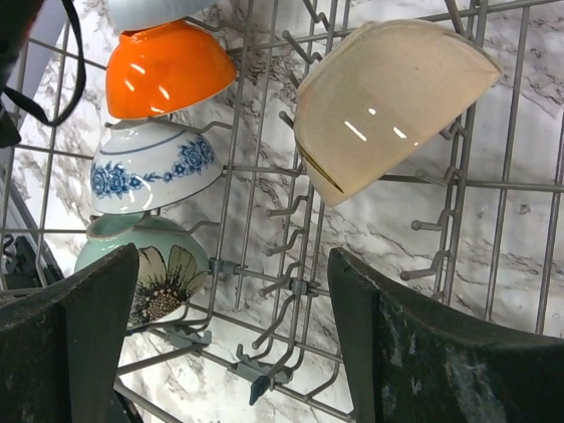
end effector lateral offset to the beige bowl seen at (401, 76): right: 8cm
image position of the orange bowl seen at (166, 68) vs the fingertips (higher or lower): higher
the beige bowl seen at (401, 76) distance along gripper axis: 8cm
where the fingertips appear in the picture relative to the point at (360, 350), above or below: above
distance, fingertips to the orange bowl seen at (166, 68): 20cm
